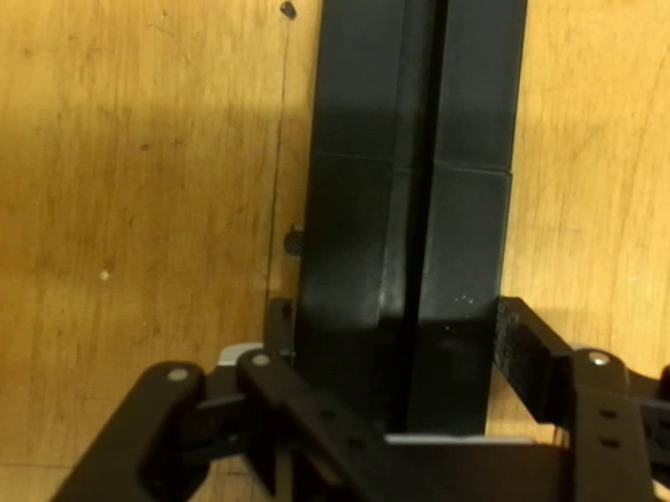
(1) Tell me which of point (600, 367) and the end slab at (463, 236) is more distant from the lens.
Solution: The end slab at (463, 236) is the more distant one.
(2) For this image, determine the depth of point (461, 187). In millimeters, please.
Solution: 163mm or so.
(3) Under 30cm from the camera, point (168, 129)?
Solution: Yes
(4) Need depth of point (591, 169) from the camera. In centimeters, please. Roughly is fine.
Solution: The camera is 18cm from point (591, 169).
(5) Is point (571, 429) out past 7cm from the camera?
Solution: Yes
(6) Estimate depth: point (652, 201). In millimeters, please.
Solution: Depth: 188mm.
